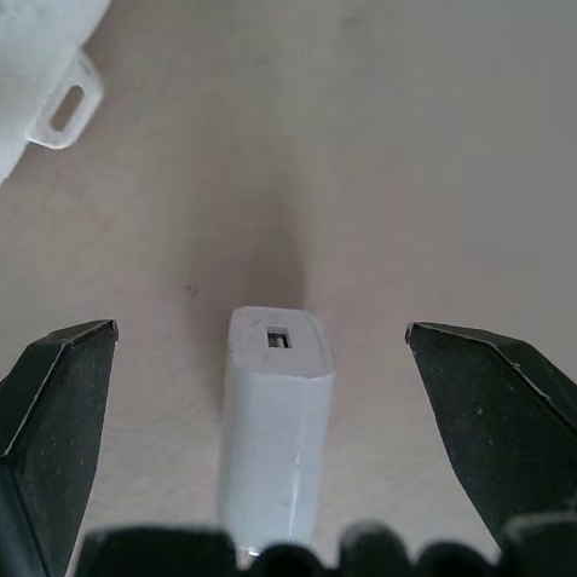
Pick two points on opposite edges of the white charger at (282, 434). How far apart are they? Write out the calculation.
True size ≈ 2.5 cm
Edge pixels: (223, 430), (325, 438)
Size in pixels = √((325 - 223)² + (438 - 430)²) = 102 px
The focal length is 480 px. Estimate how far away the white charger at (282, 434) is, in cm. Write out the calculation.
Depth = focal length × true size / size in pixels = 480 × 2.5 / 102 = 11.8 cm
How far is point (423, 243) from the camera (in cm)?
13.9
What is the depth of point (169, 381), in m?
0.157
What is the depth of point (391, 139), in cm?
13.1
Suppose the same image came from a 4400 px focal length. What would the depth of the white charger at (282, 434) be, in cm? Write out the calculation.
Depth = focal length × true size / size in pixels = 4400 × 2.5 / 102 = 107.8 cm
